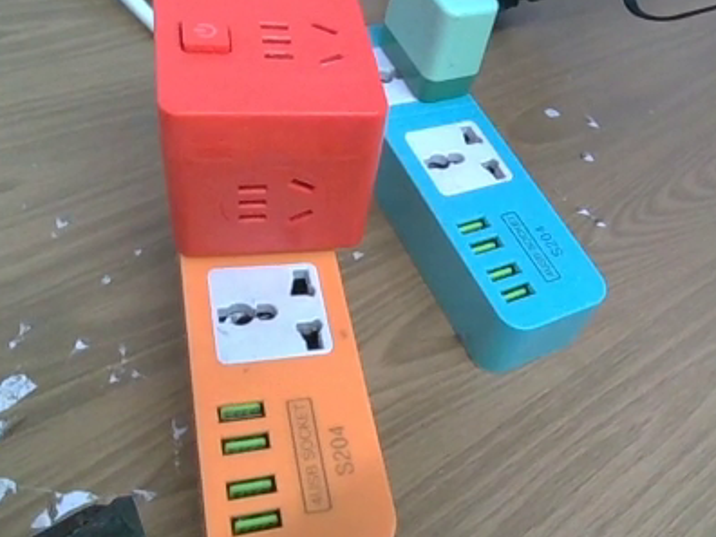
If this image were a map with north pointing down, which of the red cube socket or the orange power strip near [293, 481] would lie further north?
the orange power strip
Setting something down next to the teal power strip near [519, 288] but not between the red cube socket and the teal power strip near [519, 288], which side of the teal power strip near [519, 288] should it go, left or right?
right
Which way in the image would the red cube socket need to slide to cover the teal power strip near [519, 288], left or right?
right
